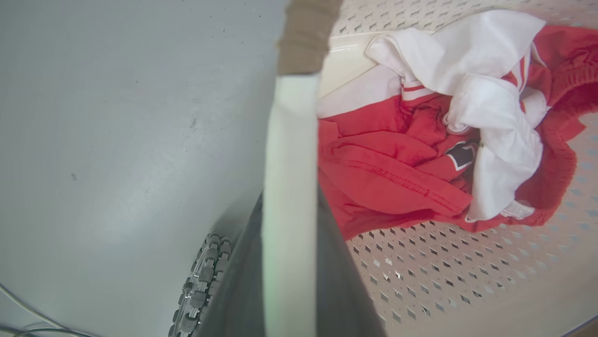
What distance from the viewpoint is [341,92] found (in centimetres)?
23.0

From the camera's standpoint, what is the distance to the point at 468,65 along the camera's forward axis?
0.187 metres

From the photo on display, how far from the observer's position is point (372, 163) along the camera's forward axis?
0.215 m

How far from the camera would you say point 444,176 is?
0.695 ft

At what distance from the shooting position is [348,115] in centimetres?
22.9

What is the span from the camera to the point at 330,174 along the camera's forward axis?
0.222 m
